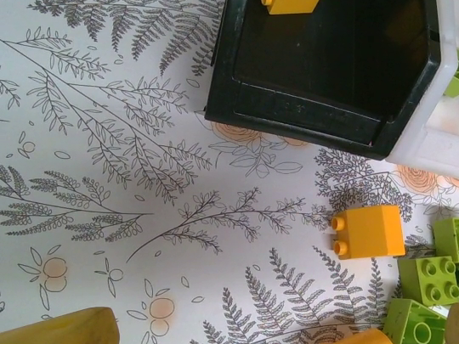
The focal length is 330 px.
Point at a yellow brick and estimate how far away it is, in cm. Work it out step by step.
Pixel: (370, 231)
Opposite edges: (335, 234), (403, 229)
Apparent size = sqrt((403 - 335)^2 + (234 - 229)^2) = 68 px
Actual size ≈ 4.3 cm
Depth = focal length * actual size / apparent size = 330 * 4.3 / 68 = 20.9 cm
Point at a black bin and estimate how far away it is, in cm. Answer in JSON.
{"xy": [297, 122], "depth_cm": 19.8}
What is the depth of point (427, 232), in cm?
25.1
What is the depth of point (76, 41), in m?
0.20
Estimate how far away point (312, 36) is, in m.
0.26
